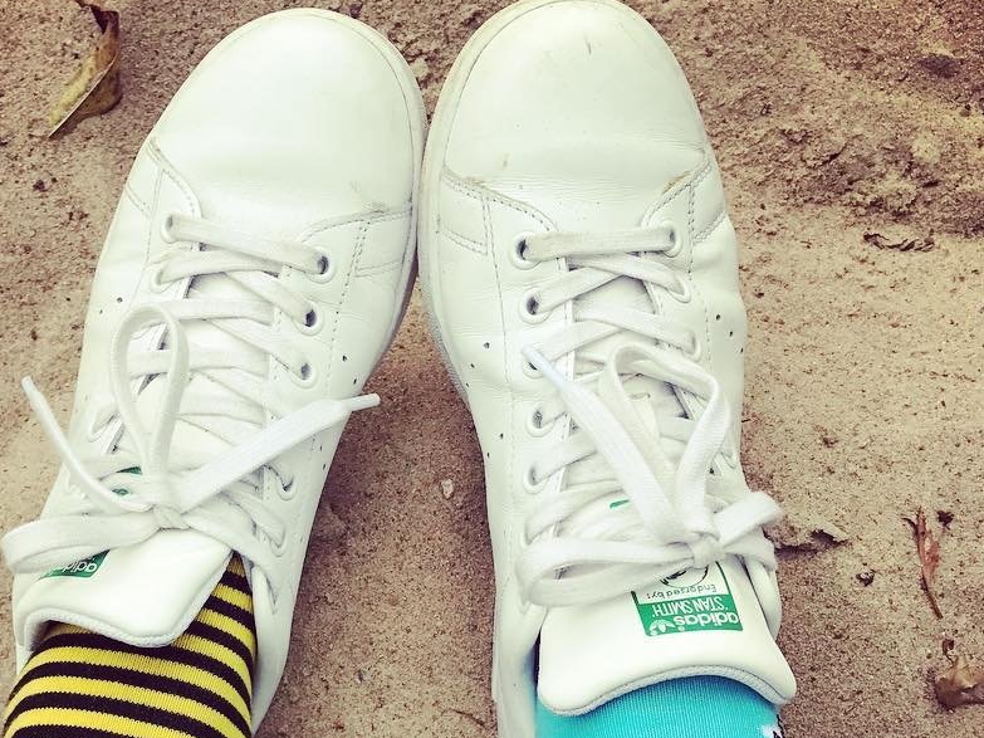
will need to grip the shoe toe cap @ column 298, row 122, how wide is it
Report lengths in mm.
86 millimeters or so.

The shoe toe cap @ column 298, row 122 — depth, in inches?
It's 20.2 inches away.

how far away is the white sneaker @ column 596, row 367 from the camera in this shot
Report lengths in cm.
About 50.2 centimeters from the camera.

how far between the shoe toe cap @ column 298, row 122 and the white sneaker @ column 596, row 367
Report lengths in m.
Somewhere around 0.126 meters.

